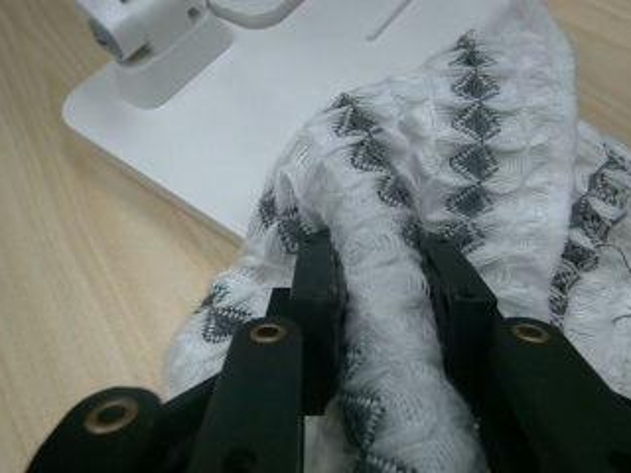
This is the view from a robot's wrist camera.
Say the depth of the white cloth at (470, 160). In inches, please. I'd say 3.9 in.
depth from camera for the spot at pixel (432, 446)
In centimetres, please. It's about 6.2 cm away.
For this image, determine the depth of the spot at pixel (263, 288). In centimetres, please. The spot at pixel (263, 288) sits about 9.8 cm away.
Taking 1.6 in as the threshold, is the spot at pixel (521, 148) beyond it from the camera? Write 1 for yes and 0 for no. 1
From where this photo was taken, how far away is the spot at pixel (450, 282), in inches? About 2.9 in.
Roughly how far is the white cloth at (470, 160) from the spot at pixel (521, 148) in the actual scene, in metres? Roughly 0.014 m.
